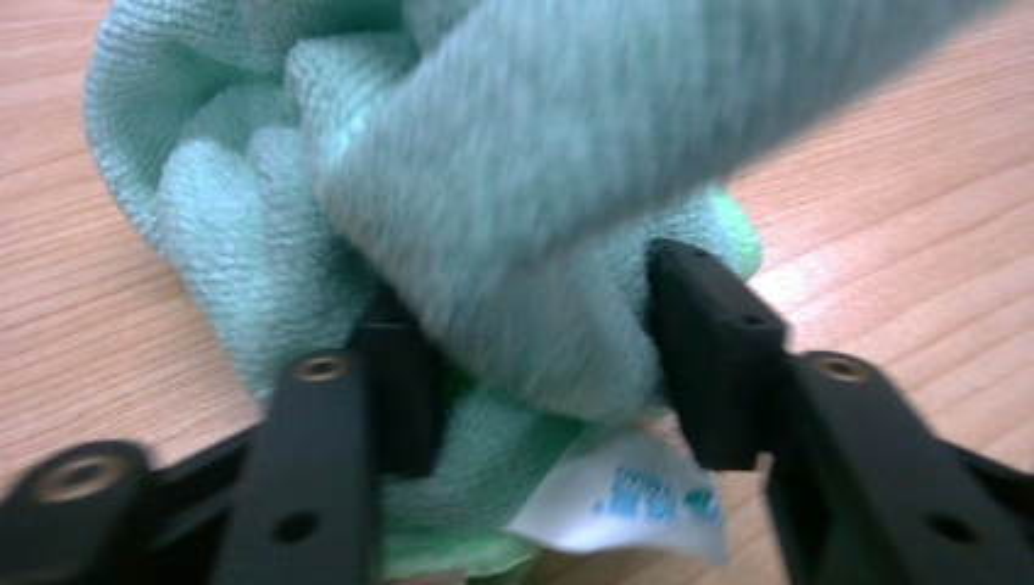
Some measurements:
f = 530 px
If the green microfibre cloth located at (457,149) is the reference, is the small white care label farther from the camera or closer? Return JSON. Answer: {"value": "farther"}
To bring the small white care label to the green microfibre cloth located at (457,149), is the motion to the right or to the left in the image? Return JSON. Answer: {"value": "left"}
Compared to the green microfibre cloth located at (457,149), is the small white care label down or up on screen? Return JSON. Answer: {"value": "down"}
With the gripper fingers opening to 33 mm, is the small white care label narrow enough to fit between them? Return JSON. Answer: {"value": true}
